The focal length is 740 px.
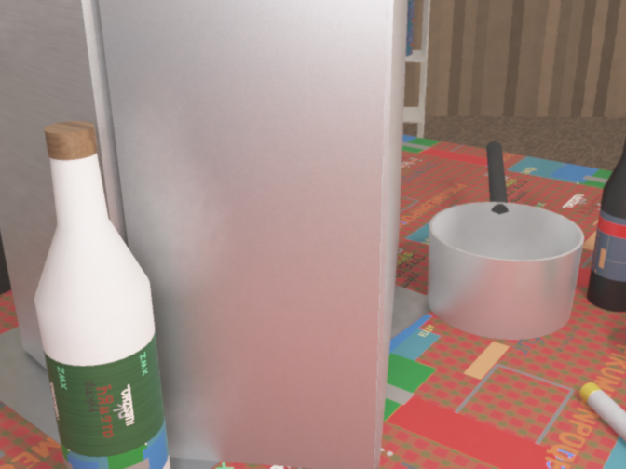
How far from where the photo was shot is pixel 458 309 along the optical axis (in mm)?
807

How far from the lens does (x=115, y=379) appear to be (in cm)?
50.0

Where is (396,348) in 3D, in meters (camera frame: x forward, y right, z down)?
(0.783, 0.088, 0.121)

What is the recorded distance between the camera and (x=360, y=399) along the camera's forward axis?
1.902 ft

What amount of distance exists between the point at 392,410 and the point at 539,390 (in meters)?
0.148

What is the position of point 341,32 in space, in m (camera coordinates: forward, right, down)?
(0.470, 0.018, -0.129)

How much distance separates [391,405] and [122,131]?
356mm

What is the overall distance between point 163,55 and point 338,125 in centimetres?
12.5

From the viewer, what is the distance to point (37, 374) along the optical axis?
0.747m

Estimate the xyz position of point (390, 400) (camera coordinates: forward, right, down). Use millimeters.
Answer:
(699, 74, 157)

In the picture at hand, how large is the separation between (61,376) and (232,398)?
0.483 ft

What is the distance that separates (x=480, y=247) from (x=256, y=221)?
18.53 inches

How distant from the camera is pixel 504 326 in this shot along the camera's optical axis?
78.8cm

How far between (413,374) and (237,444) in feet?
0.680

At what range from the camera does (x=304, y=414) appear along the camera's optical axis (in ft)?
1.946

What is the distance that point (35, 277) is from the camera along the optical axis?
69.6 centimetres

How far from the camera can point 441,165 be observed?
4.432ft

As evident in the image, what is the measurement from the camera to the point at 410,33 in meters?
2.437
